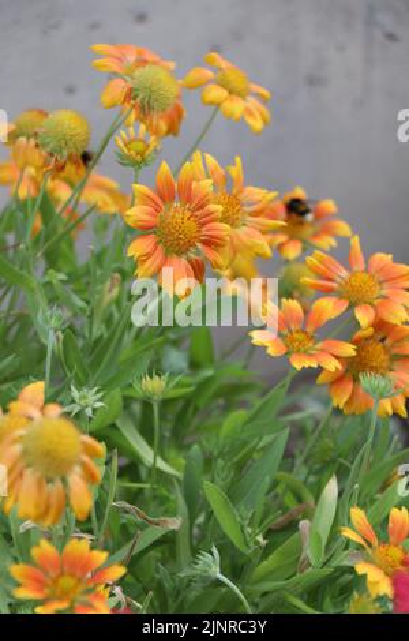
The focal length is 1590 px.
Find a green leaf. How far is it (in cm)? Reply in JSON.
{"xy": [322, 521], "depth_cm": 83.1}
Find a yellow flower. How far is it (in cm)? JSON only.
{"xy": [239, 213], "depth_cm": 90.7}
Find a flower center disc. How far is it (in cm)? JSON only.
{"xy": [52, 446], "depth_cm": 68.1}
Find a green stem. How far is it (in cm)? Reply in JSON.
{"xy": [109, 497], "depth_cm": 78.7}
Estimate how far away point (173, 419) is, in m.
1.088
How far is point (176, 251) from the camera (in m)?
0.837
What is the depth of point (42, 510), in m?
0.679
